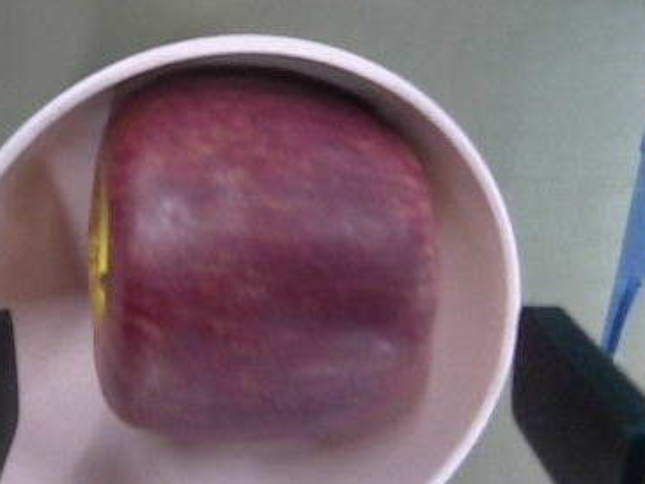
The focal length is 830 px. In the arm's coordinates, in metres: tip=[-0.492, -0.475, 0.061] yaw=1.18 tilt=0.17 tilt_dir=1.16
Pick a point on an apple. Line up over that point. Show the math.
Apple: at (264, 261)
Where the gripper would land: (253, 318)
Offset right in the image ≈ 0.003 m
Offset up in the image ≈ 0.011 m
Image right, in the arm's axes = (cos(yaw), sin(yaw)) = (cos(1.18), sin(1.18)) = (0.381, 0.925)
Image up, in the arm's axes = (-sin(yaw), cos(yaw)) = (-0.925, 0.381)
Move = offset right × image right + offset up × image up = 0.003 × (0.381, 0.925) + 0.011 × (-0.925, 0.381) = (-0.009, 0.007) m
Target = tip + move = (-0.492, -0.475) + (-0.009, 0.007) = (-0.501, -0.468) m
Distance to move = √((-0.009)² + 0.007²) = 0.011 m
Lined up to begin with (within 0.02 m)? 0.011 < 0.02, so yes
